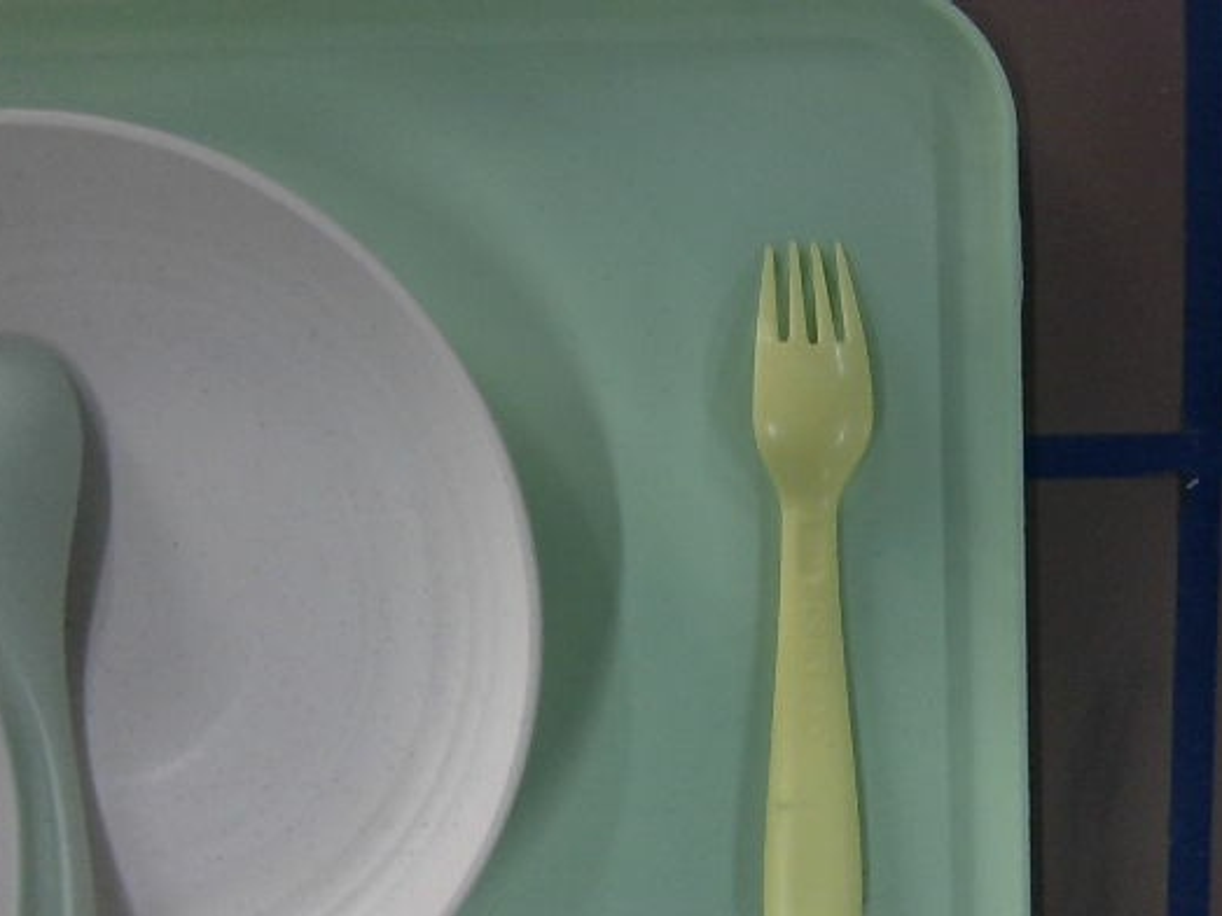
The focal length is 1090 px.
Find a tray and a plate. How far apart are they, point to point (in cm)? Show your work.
Tray: at (573, 174), depth ≈ 22.7 cm
Plate: at (302, 606), depth ≈ 22.8 cm
Difference in the image plane ≈ 10.7 cm
Depth difference = 22.8 - 22.7 = 0.1 cm
Total distance = √(difference in the image plane² + depth difference²) = √(10.7² + 0.1²) = 10.7 cm
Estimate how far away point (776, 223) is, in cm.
22.9
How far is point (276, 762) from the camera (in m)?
0.229
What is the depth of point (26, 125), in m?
0.194
